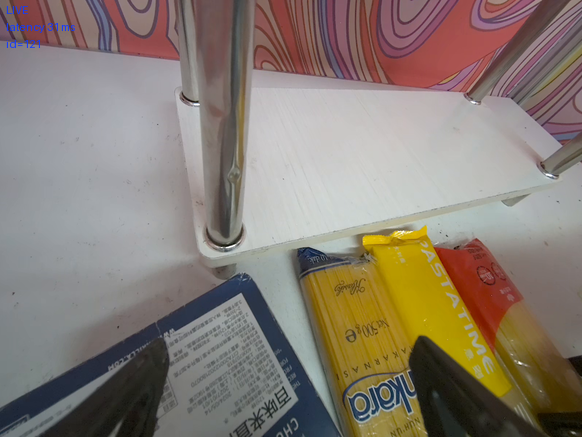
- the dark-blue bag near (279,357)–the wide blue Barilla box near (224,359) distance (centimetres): 3
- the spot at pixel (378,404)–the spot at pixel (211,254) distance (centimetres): 17
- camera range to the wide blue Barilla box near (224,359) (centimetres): 14
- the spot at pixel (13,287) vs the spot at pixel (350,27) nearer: spot at pixel (13,287)
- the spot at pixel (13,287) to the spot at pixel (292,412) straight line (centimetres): 23
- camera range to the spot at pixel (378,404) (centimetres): 19
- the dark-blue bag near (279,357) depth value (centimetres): 15
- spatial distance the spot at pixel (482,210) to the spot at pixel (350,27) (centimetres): 39
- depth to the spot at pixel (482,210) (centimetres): 39
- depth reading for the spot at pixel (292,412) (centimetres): 14
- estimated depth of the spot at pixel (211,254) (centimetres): 18
